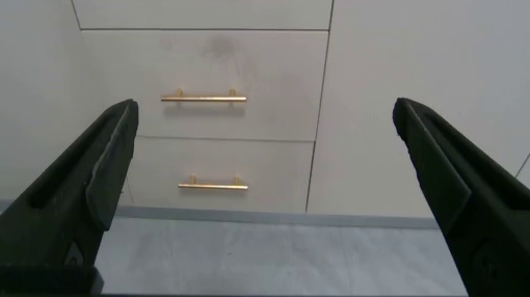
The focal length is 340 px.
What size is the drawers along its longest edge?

382 millimetres

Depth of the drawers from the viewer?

587 millimetres

